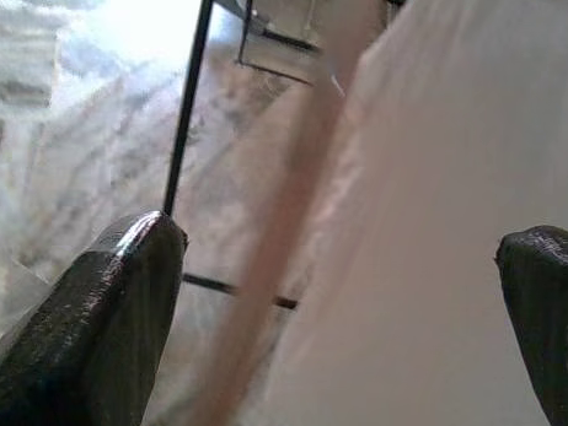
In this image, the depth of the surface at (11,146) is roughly 96.3 centimetres.
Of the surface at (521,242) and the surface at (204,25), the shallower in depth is the surface at (521,242).
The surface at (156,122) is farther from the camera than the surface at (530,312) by 99.9 centimetres.
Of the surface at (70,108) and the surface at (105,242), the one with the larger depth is the surface at (70,108).
